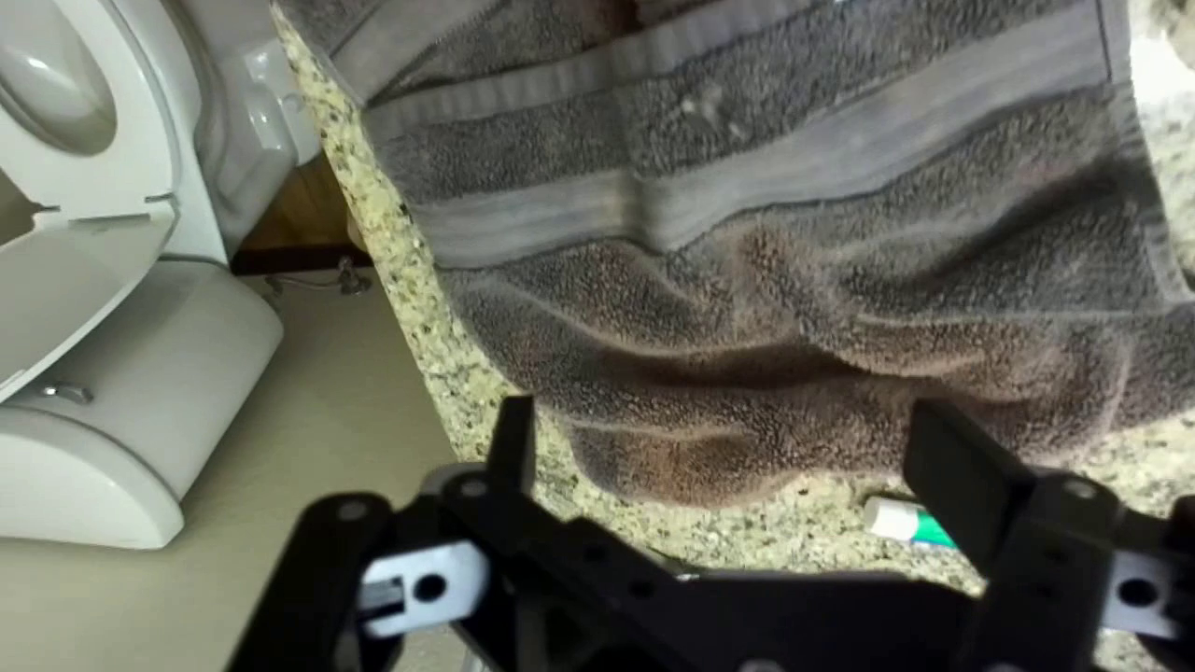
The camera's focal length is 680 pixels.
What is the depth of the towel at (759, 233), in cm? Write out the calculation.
Actual size ≈ 33.6 cm
Edges: (439, 277), (1154, 179)
Size in pixels = √((1154 - 439)² + (277 - 179)²) = 722 px
Depth = focal length × actual size / size in pixels = 680 × 33.6 / 722 = 31.6 cm
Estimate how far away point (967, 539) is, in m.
0.14
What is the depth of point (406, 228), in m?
0.41
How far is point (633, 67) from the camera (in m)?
0.27
